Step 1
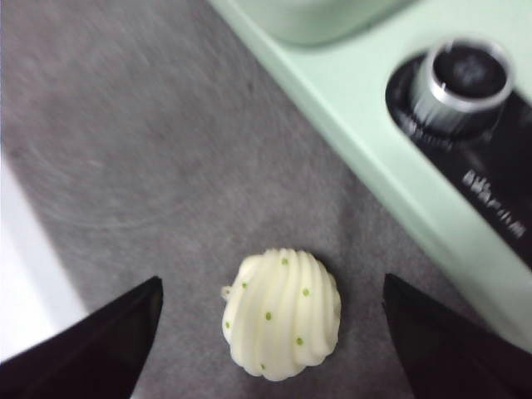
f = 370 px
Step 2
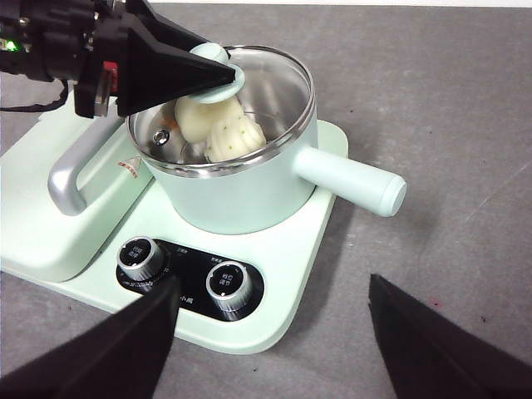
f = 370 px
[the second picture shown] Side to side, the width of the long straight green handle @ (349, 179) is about 0.030 meters.
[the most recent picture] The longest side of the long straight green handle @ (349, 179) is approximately 0.086 meters.
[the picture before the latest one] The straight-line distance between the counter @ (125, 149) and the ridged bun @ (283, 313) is 0.134 meters.
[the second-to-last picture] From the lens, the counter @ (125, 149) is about 0.221 meters away.
